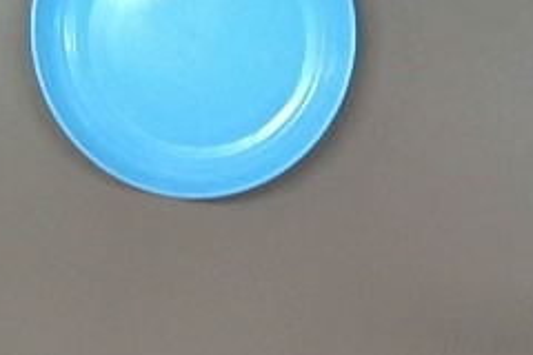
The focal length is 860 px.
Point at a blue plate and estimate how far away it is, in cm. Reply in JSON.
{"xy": [192, 7], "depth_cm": 53.9}
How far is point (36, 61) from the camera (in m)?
0.529
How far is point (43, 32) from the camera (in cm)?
53.1
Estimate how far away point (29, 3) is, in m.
0.546
